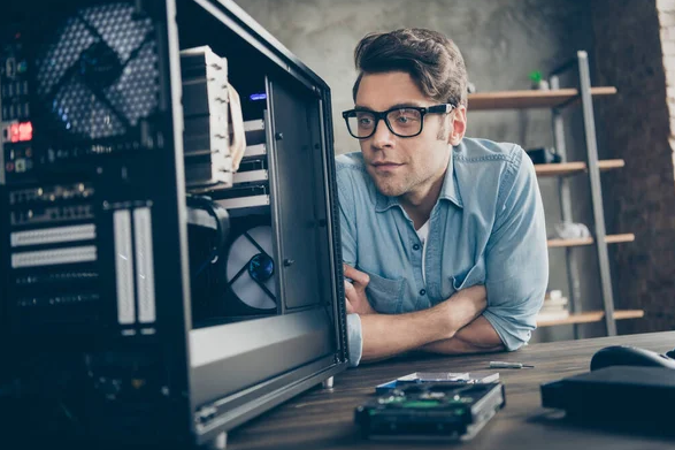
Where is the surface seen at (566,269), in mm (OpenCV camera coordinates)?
(1388, 272, 3740)

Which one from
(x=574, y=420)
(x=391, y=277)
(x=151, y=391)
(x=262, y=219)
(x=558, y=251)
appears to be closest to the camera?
(x=151, y=391)

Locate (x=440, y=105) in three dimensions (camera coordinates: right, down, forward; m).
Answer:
(0.24, -0.28, 1.44)

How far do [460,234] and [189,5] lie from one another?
105 cm

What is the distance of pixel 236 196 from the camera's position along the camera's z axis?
0.77 metres

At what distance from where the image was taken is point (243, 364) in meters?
0.56

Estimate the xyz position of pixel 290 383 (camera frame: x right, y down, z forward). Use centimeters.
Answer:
(-5, 17, 67)

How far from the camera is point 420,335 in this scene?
1.28 meters

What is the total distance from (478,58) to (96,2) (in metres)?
3.60

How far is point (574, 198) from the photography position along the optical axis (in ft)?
12.6

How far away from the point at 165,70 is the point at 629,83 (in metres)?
3.59

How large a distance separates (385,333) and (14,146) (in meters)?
0.85

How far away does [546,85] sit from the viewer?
132 inches

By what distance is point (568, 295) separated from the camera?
374 centimetres

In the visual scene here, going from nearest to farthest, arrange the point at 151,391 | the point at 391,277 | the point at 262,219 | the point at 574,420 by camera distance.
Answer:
the point at 151,391
the point at 574,420
the point at 262,219
the point at 391,277

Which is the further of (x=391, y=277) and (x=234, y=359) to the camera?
(x=391, y=277)

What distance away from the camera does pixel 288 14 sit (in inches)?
152

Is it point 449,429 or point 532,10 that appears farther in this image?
point 532,10

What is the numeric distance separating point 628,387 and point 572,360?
413mm

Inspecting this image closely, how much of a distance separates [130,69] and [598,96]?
3.57 m

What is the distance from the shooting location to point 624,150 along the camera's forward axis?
3583 millimetres

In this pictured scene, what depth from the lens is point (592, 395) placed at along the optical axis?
1.77ft

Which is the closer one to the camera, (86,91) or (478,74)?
(86,91)
